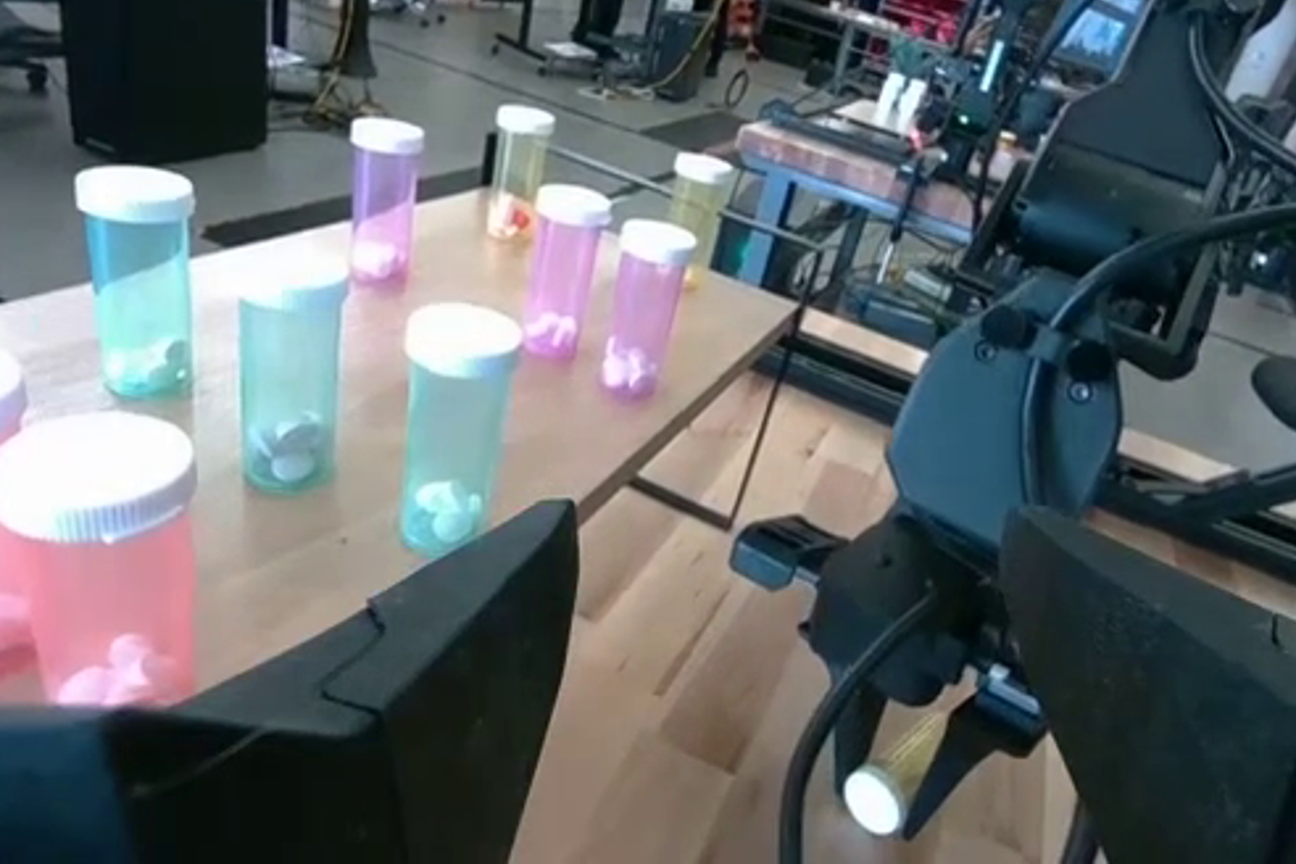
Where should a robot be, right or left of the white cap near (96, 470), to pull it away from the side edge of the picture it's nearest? right
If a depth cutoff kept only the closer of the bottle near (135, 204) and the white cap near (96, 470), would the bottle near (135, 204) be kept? no
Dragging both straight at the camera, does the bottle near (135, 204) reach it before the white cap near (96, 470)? no
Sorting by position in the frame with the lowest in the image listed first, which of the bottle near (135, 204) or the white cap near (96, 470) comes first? the white cap
